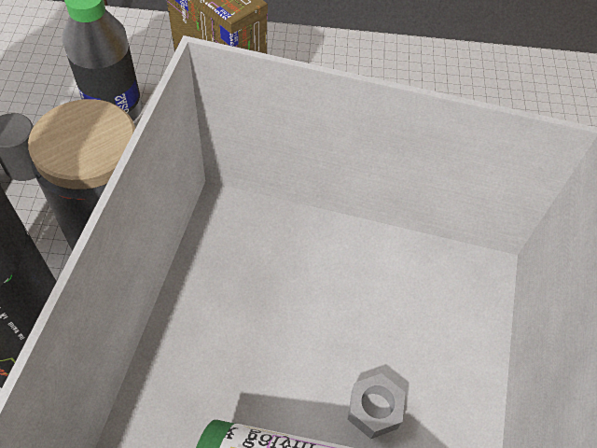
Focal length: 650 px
How far is pixel 257,345 from me, looking through this camera?
A. 52.1 cm
B. 25.4 cm
=> A
Estimate depth: the bottle at 101,56.
A. 56.0 cm
B. 33.1 cm
=> A
Quick one: depth of the nut at 386,392?
A. 49.2 cm
B. 131.7 cm
C. 80.4 cm
D. 215.5 cm
=> A
What's the depth of the cylinder at 11,145 in this frame?
A. 121.9 cm
B. 55.7 cm
=> B
please estimate depth for pixel 210,288
A. 187.3 cm
B. 101.1 cm
C. 29.5 cm
D. 54.6 cm
=> D
Is pixel 157,286 at less than 100 cm from the camera?
A. Yes
B. No
=> A
